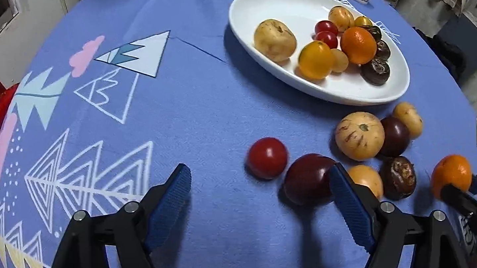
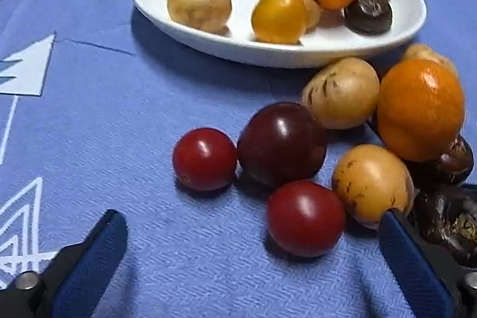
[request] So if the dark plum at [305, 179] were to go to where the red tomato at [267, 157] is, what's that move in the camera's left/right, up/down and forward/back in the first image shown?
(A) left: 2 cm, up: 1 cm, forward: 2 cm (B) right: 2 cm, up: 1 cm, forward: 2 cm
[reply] A
